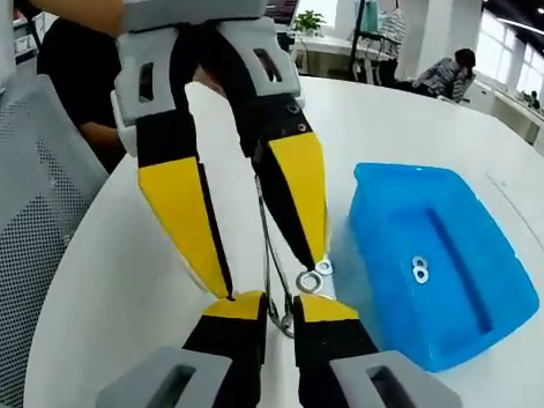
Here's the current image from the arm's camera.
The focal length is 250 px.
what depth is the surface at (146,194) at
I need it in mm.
~72 mm
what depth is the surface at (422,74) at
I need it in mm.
~1712 mm
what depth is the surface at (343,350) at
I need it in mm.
~65 mm
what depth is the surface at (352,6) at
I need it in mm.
~2955 mm
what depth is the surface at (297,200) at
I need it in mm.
~84 mm
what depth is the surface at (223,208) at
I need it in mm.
~224 mm
